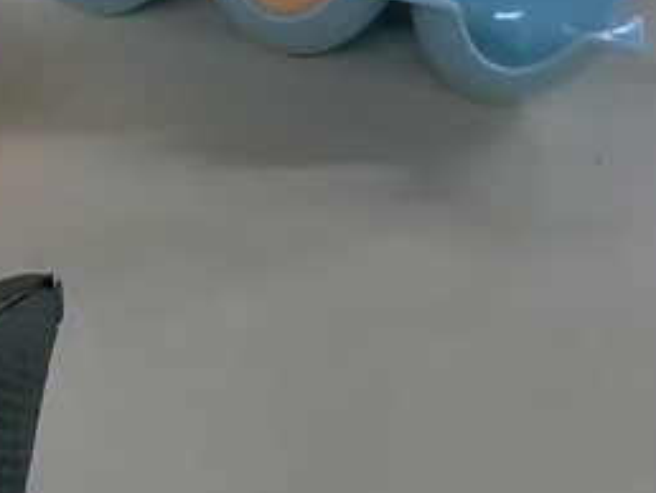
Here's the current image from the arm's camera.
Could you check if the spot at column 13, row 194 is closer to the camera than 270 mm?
yes
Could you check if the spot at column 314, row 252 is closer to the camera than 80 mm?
no
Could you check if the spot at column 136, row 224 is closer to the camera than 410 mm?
yes
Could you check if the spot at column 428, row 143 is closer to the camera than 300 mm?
yes
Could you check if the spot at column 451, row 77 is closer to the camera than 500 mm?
yes
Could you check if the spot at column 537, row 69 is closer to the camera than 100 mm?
no
